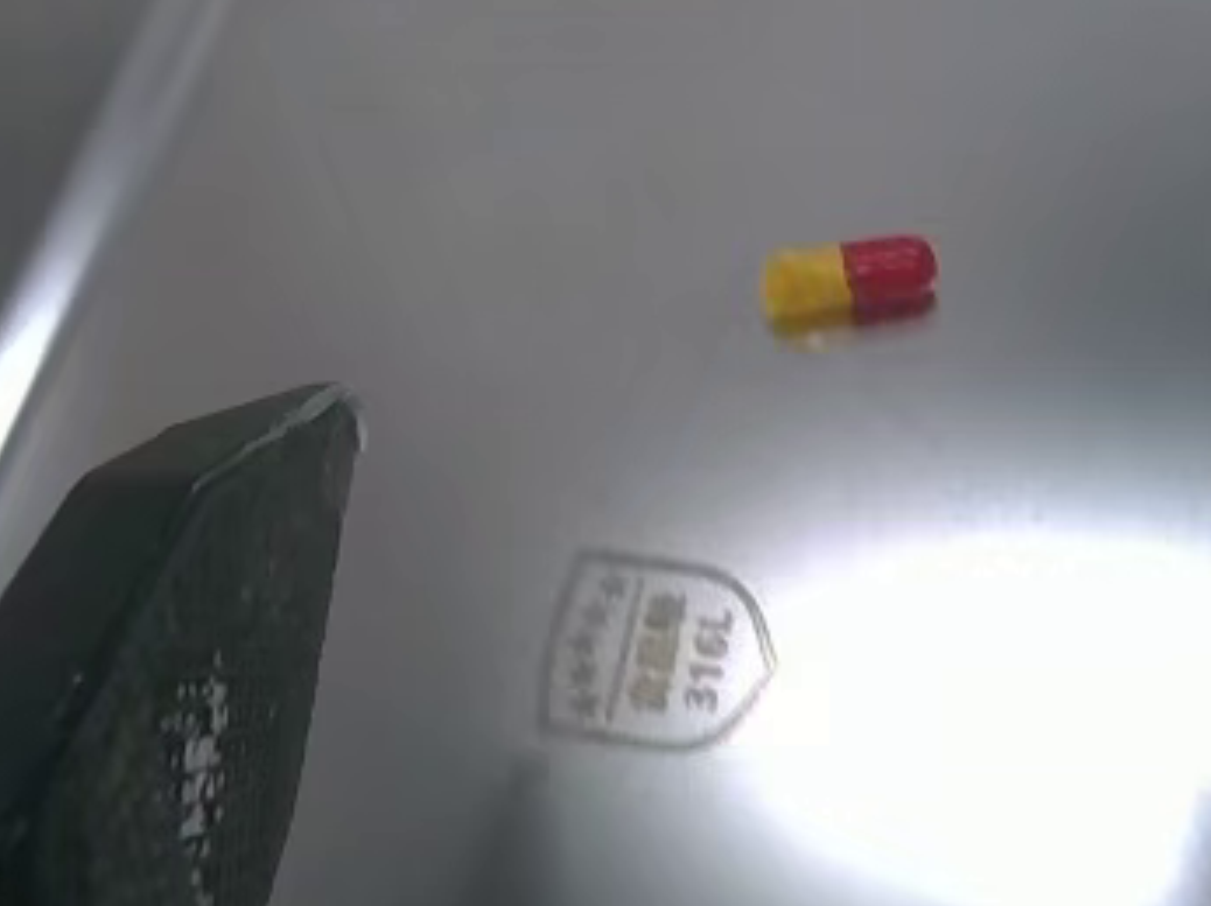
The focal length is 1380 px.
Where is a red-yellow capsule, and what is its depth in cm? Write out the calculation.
Pixel: (852, 281)
Opposite edges: (765, 294), (936, 273)
Size in the image = √((936 − 765)² + (294 − 273)²) = 172 px
Real size ≈ 2.0 cm
Depth = focal length × real size / size in the image = 1380 × 2.0 / 172 = 16.0 cm
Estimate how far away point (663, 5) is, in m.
0.191
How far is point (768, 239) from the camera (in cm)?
16.7
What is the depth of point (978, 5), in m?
0.182
